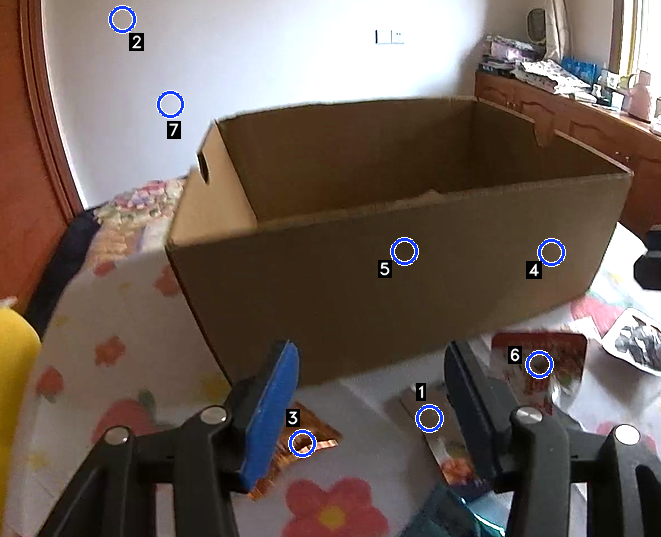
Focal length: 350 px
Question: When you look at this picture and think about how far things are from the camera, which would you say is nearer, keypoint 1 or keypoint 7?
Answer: keypoint 1

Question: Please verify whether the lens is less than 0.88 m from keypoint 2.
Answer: no

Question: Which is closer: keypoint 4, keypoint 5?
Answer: keypoint 5

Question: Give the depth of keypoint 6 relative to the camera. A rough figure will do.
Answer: 0.19 m

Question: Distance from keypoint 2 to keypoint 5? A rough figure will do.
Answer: 1.95 m

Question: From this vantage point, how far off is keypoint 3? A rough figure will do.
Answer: 0.17 m

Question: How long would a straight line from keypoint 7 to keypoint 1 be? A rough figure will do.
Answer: 1.89 m

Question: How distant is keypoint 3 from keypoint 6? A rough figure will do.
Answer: 0.15 m

